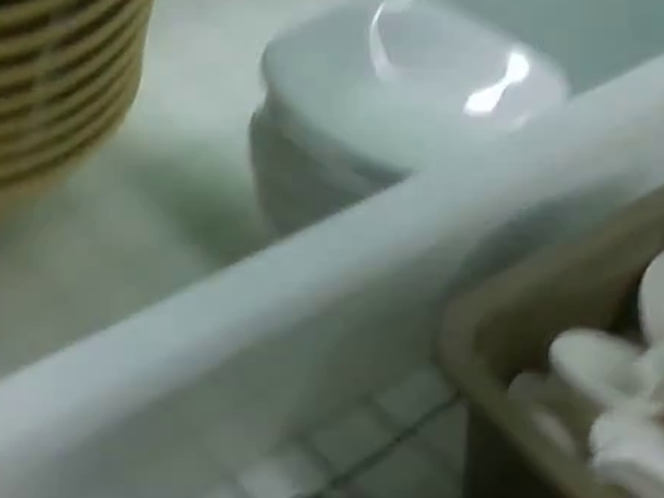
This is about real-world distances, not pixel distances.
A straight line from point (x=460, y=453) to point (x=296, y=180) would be 5.4 in long.
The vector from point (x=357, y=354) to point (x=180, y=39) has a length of 11.0 in.
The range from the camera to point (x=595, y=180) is 22.7 in.
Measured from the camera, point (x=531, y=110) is 23.7 in away.
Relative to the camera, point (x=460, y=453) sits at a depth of 22.6 in.
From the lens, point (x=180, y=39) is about 29.7 in away.
